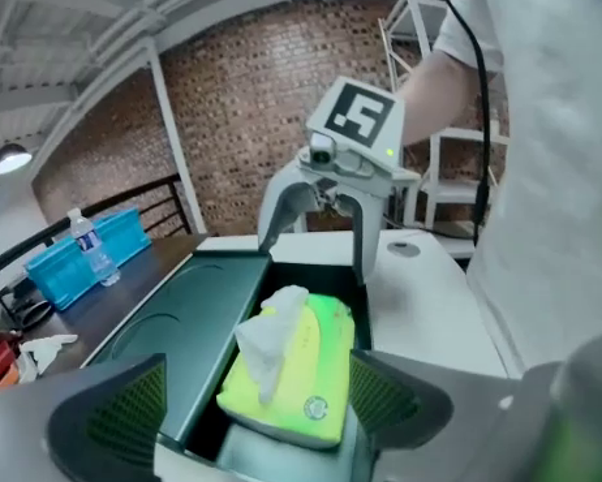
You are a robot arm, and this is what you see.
Straight-line distance, the point at (291, 77) to the point at (196, 226) (meters)? No need to be exact. Tell me briefly.
=> 1.9 metres
need distance the point at (224, 189) to the point at (121, 146)
Give it in meters. No need to be exact. Tell me briefly.
=> Around 1.6 metres, point to point.
Tell me: the point at (291, 77) or the point at (224, 189), which is nearer the camera? Tell me briefly.
=> Going with the point at (291, 77).
